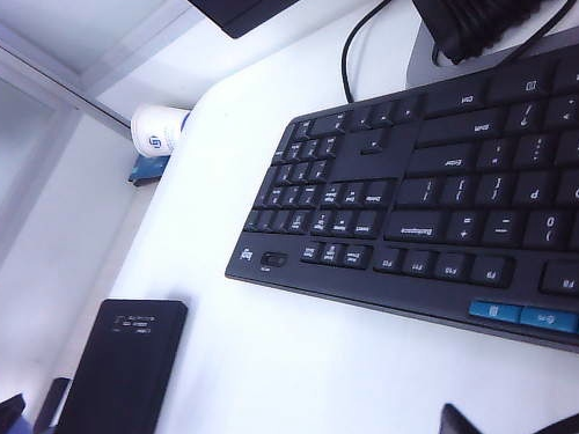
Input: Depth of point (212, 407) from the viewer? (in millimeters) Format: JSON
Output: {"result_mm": 359}
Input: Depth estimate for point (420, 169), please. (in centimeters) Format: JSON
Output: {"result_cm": 28.6}
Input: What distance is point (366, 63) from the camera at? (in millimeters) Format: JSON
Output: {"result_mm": 419}
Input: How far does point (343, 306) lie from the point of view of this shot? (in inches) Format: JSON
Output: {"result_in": 12.3}
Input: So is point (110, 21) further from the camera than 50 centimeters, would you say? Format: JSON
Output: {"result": true}
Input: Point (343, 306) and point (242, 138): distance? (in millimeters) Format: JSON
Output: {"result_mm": 260}
